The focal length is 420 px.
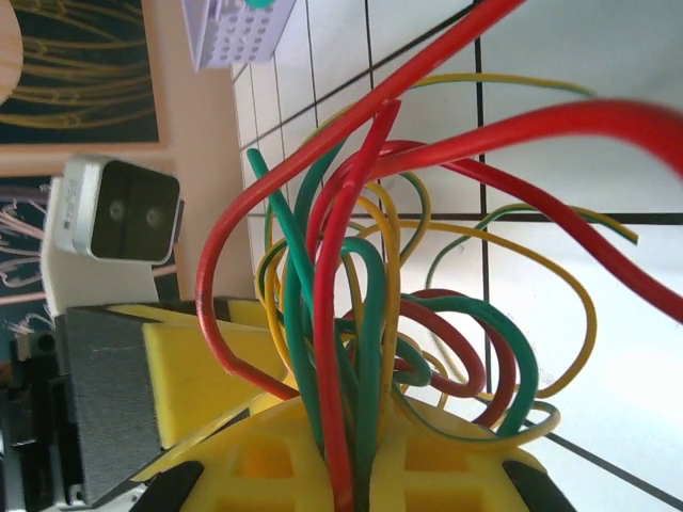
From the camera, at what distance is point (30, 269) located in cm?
61.9

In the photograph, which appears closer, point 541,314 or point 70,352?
point 70,352

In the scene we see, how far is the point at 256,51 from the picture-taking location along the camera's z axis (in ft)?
1.440

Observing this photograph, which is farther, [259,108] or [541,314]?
[259,108]

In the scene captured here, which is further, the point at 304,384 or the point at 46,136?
the point at 46,136

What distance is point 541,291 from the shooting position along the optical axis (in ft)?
0.610

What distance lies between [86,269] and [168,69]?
0.606 metres

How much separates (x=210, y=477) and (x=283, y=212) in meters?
0.043

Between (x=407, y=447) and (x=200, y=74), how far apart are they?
2.441ft

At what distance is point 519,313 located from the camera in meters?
0.199

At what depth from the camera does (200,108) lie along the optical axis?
69.2 cm

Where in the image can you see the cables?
(363,277)

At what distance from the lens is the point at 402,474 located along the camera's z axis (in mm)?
60

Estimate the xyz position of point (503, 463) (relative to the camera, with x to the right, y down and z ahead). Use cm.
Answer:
(2.4, 3.0, 6.2)

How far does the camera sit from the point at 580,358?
0.547ft

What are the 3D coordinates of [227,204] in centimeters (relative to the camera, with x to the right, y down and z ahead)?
(-19.6, -9.7, 72.8)

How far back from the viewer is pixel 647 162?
140mm

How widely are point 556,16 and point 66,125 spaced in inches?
26.78
